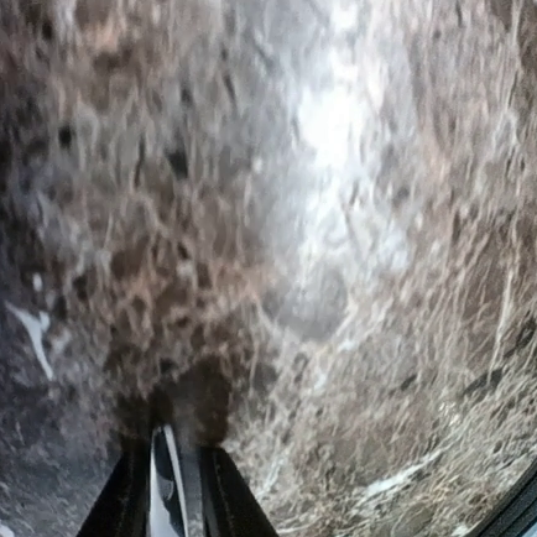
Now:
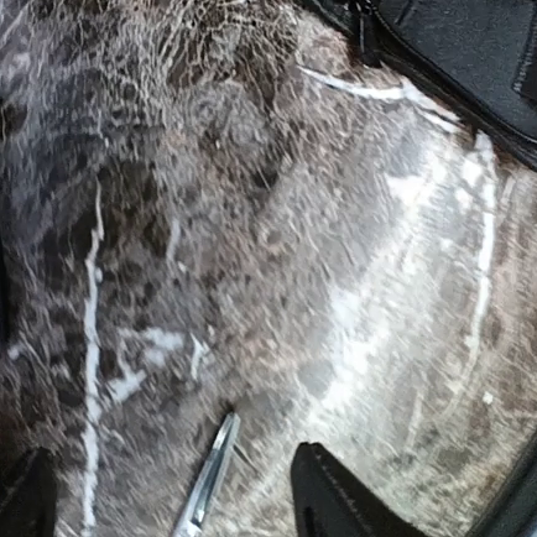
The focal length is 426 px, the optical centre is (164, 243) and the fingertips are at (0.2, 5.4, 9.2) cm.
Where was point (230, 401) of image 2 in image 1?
[144, 399]
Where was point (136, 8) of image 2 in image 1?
out of view
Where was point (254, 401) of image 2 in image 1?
[189, 387]
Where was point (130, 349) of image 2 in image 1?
out of view
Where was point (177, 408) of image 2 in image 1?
[59, 433]
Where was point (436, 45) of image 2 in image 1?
out of view
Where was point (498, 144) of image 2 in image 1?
out of view
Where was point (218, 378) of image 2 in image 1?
[100, 368]
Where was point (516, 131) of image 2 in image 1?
out of view
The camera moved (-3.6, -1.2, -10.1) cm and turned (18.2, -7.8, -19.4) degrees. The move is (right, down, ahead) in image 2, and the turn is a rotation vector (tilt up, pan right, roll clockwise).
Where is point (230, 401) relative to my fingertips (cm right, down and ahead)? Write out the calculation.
In image 1: (144, 399)
Lens distortion: small
With the camera's turn undone = (144, 399) rotated by (-18.2, 7.8, 19.4) degrees = (117, 566)
Shift in y = 566 - 401 = 165 px
Pixels from centre = 566 - 243 = 323 px
Depth = (focal length * move down - pixels from centre * move ahead) / shift = (426 * (-1.2) - 323 * (-10.1)) / 165 = (-511.2 - (-3262.3)) / 165 = 2751.1 / 165 = 16.7 cm
Right of the camera ≈ 2.7 cm
Down from the camera ≈ 6.5 cm
Offset = (right, down, depth) - fingertips = (2.7, 6.5, 16.7) - (0.2, 5.4, 9.2) = (2.5, 1.1, 7.5) cm
Between the fingers? no
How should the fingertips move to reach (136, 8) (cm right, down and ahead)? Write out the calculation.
In image 1: out of view, so can't triangulate
Depth by eye ≈ 16.7 cm
Right of the camera ≈ -1.2 cm
Down from the camera ≈ -10.4 cm
Offset = (right, down, depth) - fingertips = (-1.2, -10.4, 16.7) - (0.2, 5.4, 9.2) = (-1.4, -15.8, 7.5) cm
Between the fingers? no
